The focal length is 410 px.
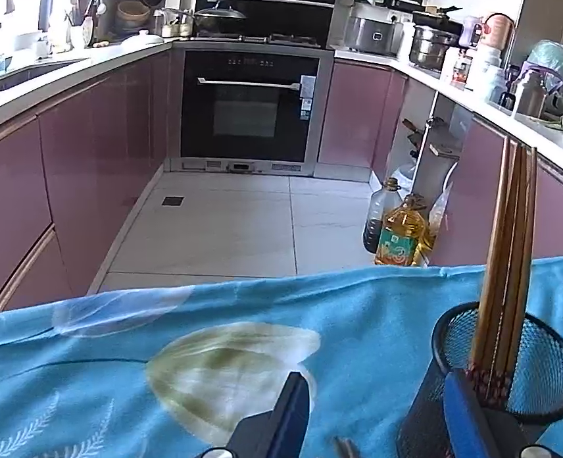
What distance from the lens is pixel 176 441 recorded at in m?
0.225

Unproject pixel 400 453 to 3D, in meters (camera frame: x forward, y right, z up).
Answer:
(0.220, 0.070, -0.142)

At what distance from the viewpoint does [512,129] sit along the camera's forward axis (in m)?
0.944

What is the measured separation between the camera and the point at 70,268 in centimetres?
114.5

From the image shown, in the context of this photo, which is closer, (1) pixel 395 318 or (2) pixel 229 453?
(2) pixel 229 453

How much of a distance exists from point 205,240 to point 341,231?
0.649 metres

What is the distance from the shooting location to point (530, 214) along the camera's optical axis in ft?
0.676

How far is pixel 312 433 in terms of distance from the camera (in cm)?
23.7

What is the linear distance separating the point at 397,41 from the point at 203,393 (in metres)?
2.463

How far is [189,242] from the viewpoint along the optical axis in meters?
1.777

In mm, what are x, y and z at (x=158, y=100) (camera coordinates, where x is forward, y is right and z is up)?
(2069, -694, 699)

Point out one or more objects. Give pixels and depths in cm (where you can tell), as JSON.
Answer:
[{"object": "black mesh cup", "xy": [542, 380]}, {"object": "flowered blue cloth", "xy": [43, 400], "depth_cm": 23.5}]

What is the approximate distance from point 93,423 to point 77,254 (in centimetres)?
112.9

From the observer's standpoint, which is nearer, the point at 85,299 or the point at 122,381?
the point at 122,381

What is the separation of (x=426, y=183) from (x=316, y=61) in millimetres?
963

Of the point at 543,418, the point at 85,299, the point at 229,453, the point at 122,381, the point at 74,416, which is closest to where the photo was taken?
the point at 229,453

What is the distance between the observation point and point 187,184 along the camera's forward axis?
7.473 ft

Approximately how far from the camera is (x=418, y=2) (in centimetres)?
237.9
